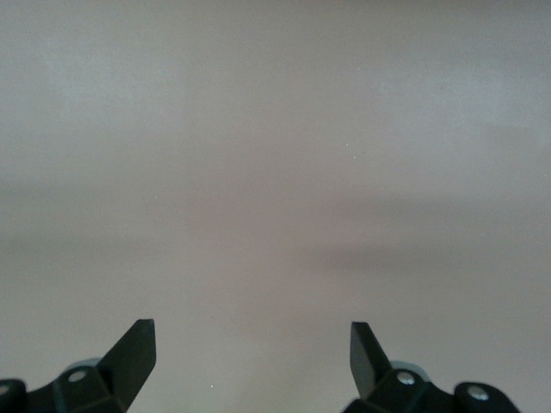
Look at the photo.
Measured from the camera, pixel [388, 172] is 0.525 meters away.
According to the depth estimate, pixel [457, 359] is 0.606 meters from the camera.
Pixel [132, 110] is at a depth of 0.490 meters.
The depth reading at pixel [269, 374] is 0.599 meters.
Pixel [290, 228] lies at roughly 0.539 meters from the camera.
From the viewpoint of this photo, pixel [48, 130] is 0.491 meters away.
